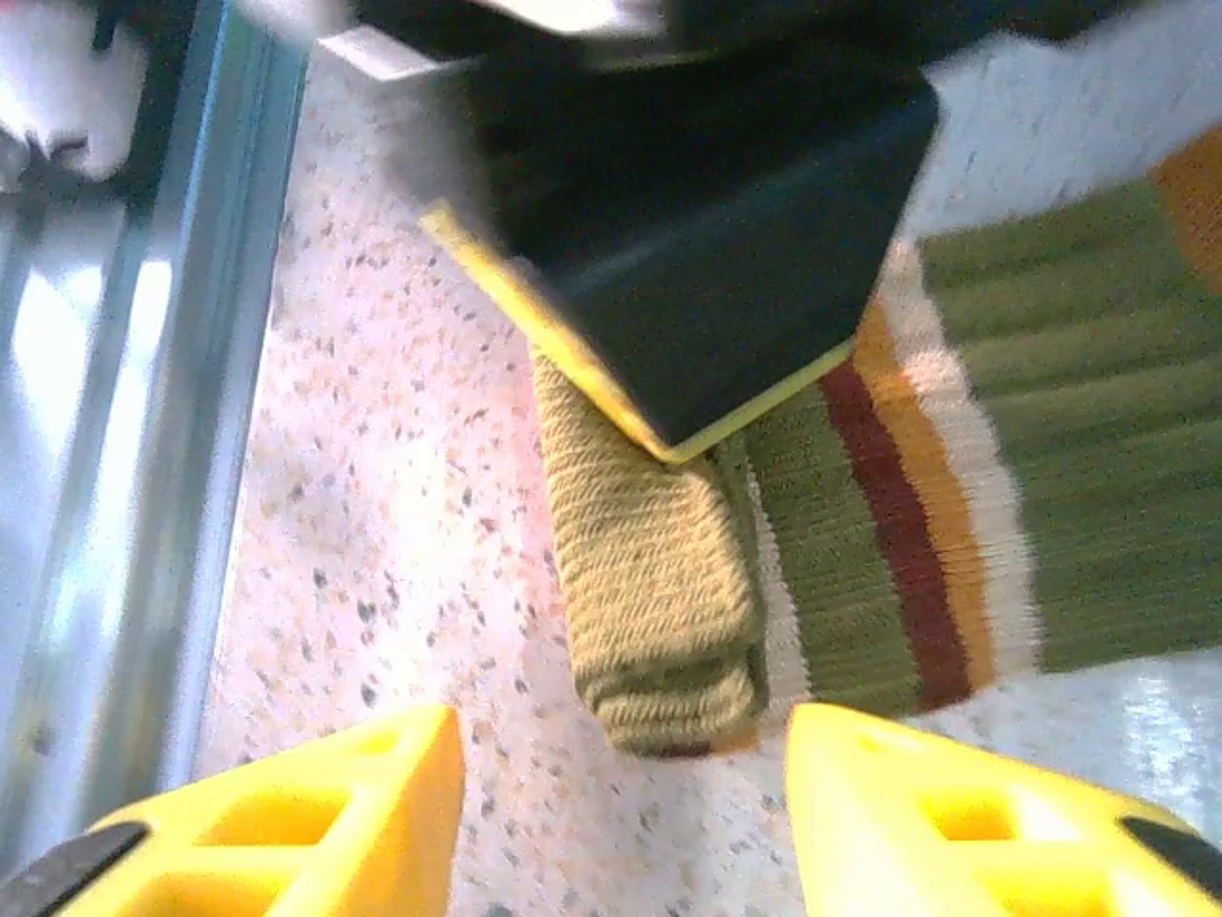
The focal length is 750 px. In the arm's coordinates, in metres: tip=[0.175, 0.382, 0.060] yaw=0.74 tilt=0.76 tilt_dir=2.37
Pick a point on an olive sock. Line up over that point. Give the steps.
Olive sock: at (659, 574)
Where the gripper would land: (634, 734)
Error right in the picture ~ 0.004 m
Error up in the picture ~ 0.025 m
Picture right, in the arm's axes = (cos(yaw), sin(yaw)) = (cos(0.74), sin(0.74)) = (0.738, 0.674)
Picture up, in the arm's axes = (-sin(yaw), cos(yaw)) = (-0.674, 0.738)
Move = error right * picture right + error up * picture up = 0.004 * (0.738, 0.674) + 0.025 * (-0.674, 0.738) = (-0.014, 0.021) m
Target = tip + move = (0.175, 0.382) + (-0.014, 0.021) = (0.161, 0.403) m
Distance to move = sqrt((-0.014)**2 + 0.021**2) = 0.025 m
Lined up before the move (within 0.02 m)? 0.025 >= 0.02, so no
